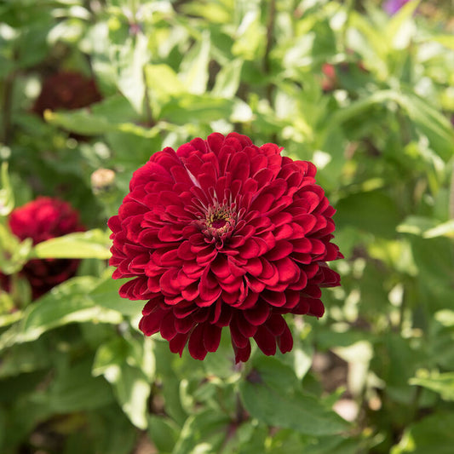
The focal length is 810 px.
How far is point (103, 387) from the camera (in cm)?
56.1
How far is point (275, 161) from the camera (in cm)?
33.7
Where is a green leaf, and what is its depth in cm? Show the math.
Location: (285, 400)
Edges: (247, 376), (338, 433)
Size in pixels = sqrt((338 - 247)^2 + (433 - 376)^2) = 107 px
Real size: about 5.4 cm
Depth = focal length * real size / size in pixels = 810 * 5.4 / 107 = 40.9 cm
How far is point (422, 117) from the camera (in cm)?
47.4
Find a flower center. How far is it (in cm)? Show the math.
Location: (218, 221)
Edges: (206, 238), (232, 204)
Size in pixels = sqrt((232 - 206)^2 + (238 - 204)^2) = 43 px
Real size: about 1.8 cm
Depth = focal length * real size / size in pixels = 810 * 1.8 / 43 = 33.9 cm
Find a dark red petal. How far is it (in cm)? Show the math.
Location: (197, 343)
Edges: (197, 359), (198, 324)
Size in pixels = sqrt((198 - 197)^2 + (359 - 324)^2) = 35 px
Real size: about 1.4 cm
Depth = focal length * real size / size in pixels = 810 * 1.4 / 35 = 32.4 cm
